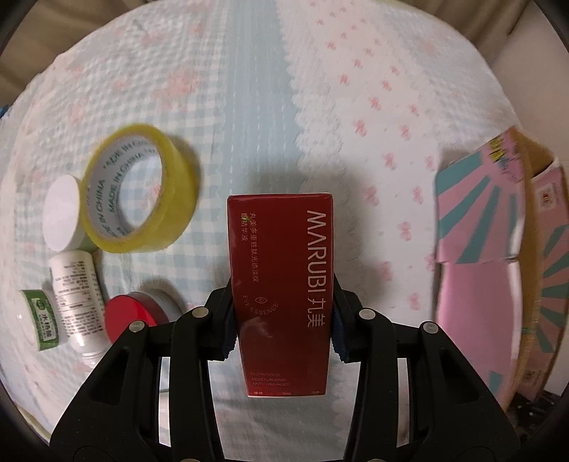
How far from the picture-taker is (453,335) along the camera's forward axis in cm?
12.2

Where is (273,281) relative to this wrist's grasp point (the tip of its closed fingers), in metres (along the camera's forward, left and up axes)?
(-0.044, 0.004, 0.010)

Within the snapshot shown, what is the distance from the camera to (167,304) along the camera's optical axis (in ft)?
0.476

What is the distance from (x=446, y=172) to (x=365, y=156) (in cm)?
8.4

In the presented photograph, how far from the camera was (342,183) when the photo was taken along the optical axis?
17.3 cm

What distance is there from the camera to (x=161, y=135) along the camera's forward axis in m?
0.128

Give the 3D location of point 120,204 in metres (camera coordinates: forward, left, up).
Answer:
(0.161, 0.151, 0.014)

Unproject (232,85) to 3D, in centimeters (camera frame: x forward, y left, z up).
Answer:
(18.2, 5.1, 13.3)

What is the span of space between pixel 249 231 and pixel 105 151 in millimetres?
148

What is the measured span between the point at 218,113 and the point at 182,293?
0.160 metres

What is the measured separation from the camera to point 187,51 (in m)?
0.188

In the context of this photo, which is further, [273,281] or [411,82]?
[411,82]

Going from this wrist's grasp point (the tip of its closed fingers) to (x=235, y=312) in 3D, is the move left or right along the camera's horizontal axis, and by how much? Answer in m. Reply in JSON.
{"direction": "left", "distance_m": 0.021}

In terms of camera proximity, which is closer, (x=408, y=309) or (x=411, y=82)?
(x=408, y=309)

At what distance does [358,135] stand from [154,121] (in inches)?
7.78

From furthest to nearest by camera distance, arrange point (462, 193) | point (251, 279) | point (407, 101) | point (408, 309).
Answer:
1. point (407, 101)
2. point (408, 309)
3. point (462, 193)
4. point (251, 279)

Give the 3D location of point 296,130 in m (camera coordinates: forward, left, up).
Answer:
(0.178, -0.011, 0.077)

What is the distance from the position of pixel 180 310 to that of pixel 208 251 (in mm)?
58

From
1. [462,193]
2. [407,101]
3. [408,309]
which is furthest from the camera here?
[407,101]

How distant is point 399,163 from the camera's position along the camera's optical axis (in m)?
0.177

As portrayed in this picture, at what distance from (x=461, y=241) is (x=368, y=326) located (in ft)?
0.429

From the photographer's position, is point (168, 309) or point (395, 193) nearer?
point (168, 309)

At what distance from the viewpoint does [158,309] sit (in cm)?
13.0

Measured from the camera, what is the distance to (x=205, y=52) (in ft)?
0.617

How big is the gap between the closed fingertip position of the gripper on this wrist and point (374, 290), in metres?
0.084

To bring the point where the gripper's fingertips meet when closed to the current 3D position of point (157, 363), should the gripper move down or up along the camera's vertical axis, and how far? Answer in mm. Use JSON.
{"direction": "down", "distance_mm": 20}

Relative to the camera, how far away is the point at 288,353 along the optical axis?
8.8 centimetres
